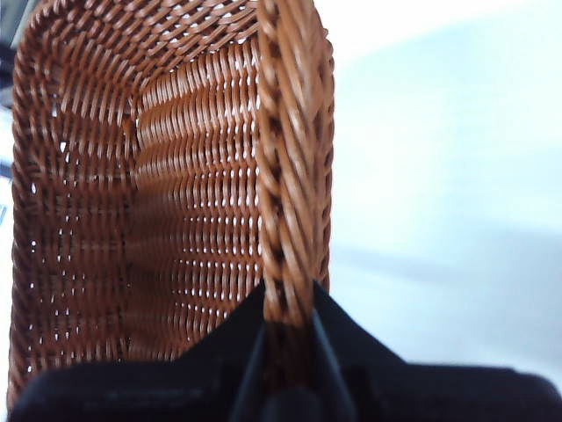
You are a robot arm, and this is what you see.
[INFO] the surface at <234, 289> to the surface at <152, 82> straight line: 6 in
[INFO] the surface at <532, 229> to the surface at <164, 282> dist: 8 in
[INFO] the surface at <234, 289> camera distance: 8 in
